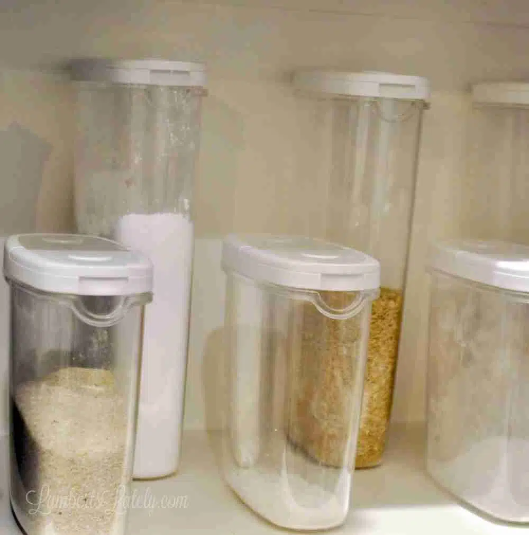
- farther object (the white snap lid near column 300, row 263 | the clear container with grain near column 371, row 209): the clear container with grain
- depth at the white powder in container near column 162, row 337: 90.7 cm
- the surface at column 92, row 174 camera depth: 89.7 cm
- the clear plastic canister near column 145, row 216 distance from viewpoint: 89.2 cm
